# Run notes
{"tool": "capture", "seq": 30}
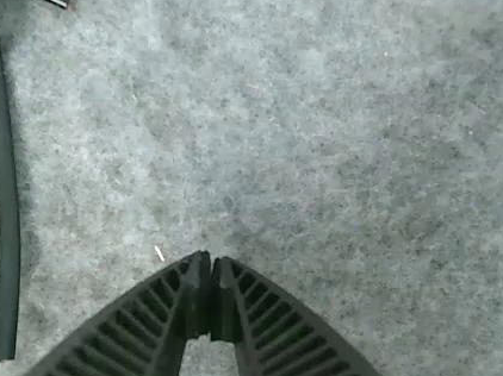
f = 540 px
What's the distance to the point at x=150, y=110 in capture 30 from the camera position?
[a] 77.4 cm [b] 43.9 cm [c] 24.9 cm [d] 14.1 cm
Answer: d
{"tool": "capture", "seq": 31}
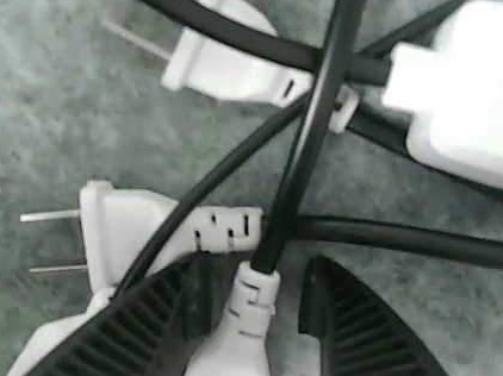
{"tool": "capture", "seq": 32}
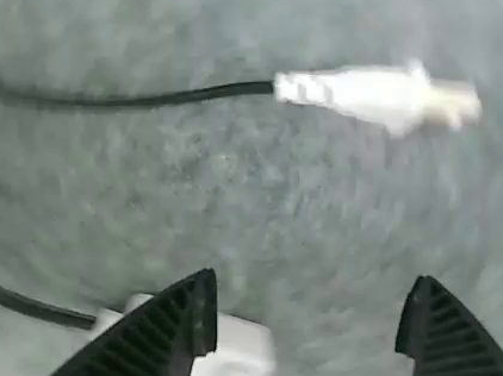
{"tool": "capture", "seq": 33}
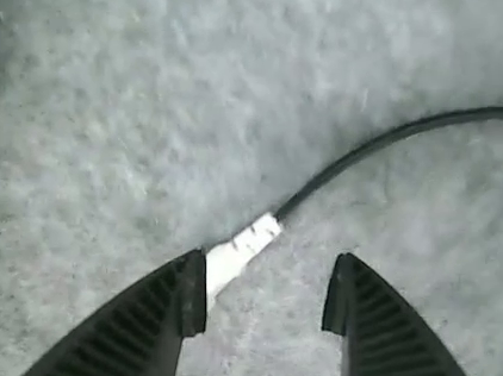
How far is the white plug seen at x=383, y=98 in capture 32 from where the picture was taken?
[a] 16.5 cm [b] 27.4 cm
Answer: a
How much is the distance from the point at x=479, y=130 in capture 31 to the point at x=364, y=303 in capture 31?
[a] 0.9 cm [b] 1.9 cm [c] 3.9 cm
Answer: c
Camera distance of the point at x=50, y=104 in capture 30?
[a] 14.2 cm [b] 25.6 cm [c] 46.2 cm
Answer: a
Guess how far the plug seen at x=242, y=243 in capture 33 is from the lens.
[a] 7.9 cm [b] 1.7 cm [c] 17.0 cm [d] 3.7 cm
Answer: c
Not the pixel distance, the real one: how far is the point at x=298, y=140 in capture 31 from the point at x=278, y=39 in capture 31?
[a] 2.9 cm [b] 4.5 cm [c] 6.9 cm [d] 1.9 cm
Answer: d
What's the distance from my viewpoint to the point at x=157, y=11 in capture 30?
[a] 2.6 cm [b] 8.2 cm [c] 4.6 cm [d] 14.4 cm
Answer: d
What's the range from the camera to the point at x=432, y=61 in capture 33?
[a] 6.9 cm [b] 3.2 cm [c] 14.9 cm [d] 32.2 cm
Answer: c
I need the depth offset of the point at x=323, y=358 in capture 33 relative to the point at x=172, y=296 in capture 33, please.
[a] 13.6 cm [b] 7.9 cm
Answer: b
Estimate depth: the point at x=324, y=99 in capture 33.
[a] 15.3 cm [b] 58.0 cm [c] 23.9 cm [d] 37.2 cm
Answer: a
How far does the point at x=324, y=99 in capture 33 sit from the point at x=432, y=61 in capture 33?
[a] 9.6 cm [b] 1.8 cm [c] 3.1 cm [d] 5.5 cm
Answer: c
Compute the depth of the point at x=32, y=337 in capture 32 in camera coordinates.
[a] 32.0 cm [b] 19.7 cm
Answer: b
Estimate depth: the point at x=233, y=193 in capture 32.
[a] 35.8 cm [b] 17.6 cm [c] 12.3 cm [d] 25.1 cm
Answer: b
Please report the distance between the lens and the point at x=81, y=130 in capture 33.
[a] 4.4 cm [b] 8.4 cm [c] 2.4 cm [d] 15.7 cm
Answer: d
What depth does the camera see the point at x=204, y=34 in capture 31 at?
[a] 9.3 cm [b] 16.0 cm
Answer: a
